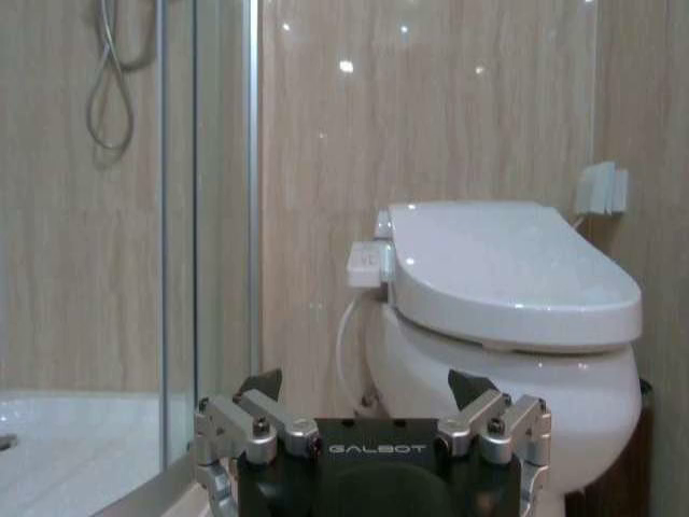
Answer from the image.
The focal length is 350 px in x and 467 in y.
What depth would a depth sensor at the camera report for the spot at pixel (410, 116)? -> 42.6 inches
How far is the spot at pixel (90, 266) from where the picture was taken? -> 42.6 inches
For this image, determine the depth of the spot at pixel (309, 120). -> 42.9 inches
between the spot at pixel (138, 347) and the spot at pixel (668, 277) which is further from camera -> the spot at pixel (138, 347)
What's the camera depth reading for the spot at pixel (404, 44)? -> 42.5 inches
